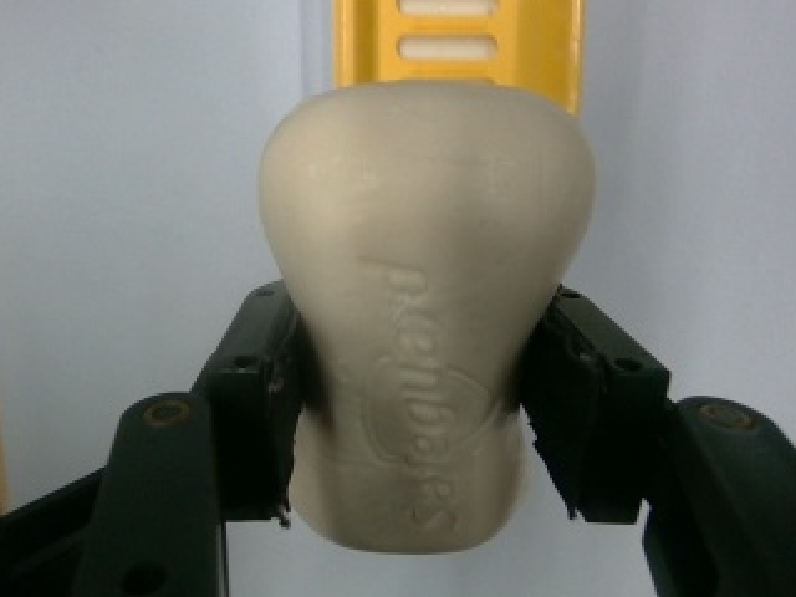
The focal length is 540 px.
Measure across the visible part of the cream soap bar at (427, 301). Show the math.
Physical size: about 7.4 cm
Edges: (427, 83), (427, 550)
Size in the image = 550 - 83 = 467 px
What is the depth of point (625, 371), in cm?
7.0
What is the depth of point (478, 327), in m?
0.080
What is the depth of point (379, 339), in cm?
8.1
